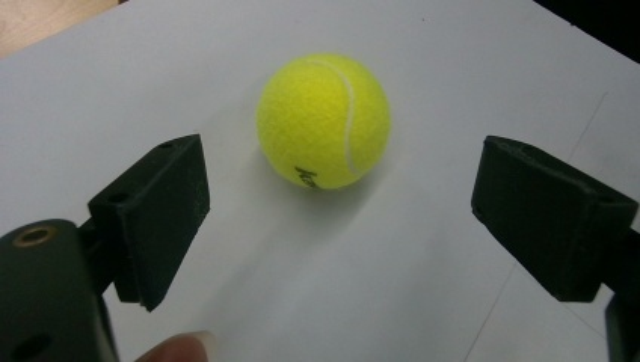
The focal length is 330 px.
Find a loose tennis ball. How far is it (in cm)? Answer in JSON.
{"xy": [325, 119], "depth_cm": 13.5}
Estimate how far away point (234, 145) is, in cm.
18.9
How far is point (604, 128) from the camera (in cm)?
24.5
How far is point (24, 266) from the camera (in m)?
0.056
